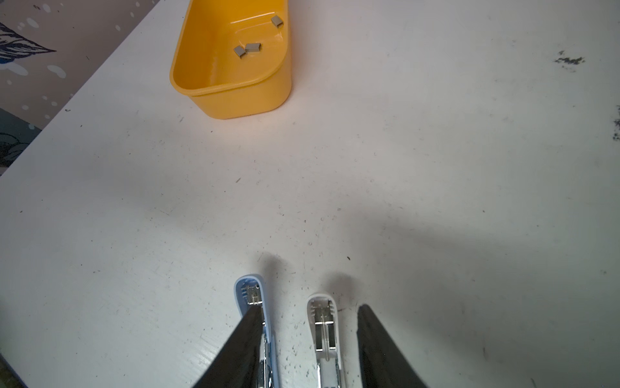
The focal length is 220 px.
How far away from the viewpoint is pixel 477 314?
0.627ft

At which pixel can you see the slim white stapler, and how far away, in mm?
(324, 322), 201 mm

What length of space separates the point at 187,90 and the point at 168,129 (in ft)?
0.353

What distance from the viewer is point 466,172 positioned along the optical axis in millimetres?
239

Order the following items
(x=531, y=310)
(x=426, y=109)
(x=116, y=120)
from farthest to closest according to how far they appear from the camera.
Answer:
(x=116, y=120), (x=426, y=109), (x=531, y=310)

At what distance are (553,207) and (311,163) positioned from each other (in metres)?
0.249

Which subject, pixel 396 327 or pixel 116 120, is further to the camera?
pixel 116 120

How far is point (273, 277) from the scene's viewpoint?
9.18 inches

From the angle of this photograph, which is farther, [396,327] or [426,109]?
[426,109]

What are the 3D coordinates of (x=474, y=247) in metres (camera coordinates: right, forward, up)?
(0.160, 0.211, -0.051)

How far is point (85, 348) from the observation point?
0.240 m

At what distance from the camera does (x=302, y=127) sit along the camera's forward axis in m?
0.301

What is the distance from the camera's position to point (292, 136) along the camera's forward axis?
0.298m

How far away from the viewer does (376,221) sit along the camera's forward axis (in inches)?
9.29

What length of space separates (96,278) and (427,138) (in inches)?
17.26

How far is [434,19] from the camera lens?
0.334 m

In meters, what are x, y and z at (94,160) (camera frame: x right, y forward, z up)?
(-0.345, 0.349, 0.044)

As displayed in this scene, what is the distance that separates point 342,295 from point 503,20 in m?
0.416
